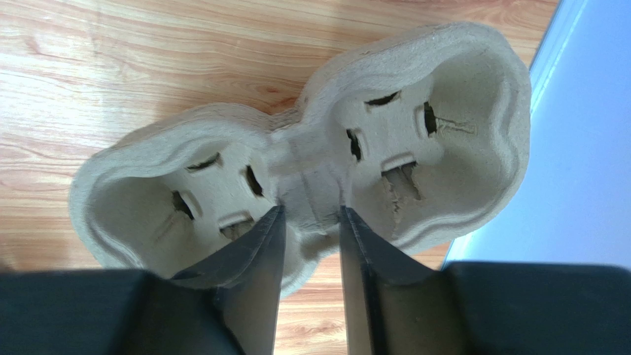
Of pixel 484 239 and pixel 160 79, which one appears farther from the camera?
pixel 484 239

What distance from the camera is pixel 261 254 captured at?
0.09 m

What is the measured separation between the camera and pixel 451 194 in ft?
0.55

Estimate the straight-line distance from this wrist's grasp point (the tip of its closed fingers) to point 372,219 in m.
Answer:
0.04

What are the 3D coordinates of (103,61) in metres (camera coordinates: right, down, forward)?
(-0.115, -0.063, 0.174)

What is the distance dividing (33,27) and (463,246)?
0.35 meters

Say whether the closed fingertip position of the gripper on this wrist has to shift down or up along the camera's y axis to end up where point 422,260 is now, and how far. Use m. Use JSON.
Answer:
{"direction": "down", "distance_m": 0.062}

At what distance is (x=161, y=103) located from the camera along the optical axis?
0.19m

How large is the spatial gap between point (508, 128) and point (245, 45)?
0.469 ft

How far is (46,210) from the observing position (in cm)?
20.8

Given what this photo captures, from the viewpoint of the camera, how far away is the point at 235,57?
0.18m

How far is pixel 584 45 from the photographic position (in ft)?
0.76

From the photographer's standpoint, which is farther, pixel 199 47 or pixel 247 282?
pixel 199 47

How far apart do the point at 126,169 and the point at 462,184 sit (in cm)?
15.9

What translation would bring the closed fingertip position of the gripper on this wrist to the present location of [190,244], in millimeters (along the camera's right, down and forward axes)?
(-69, 22, 32)

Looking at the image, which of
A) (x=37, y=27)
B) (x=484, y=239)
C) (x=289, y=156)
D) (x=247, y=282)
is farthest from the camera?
(x=484, y=239)

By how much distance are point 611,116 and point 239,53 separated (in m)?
0.27

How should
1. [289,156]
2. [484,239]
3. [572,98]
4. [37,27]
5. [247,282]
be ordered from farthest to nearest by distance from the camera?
1. [484,239]
2. [572,98]
3. [37,27]
4. [289,156]
5. [247,282]

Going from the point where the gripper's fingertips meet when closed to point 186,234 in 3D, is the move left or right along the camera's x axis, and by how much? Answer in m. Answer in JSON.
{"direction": "left", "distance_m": 0.070}

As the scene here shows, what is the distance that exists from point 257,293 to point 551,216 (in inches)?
11.90

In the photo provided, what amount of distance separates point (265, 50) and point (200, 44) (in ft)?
0.12

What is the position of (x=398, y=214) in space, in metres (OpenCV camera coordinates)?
(0.047, 0.021, 0.173)

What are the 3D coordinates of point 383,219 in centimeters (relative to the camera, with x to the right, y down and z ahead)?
(3.9, 2.3, 17.0)

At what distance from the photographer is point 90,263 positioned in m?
0.23

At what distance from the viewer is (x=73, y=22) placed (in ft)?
0.54

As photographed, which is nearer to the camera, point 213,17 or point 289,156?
point 289,156

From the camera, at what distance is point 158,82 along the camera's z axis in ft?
0.60
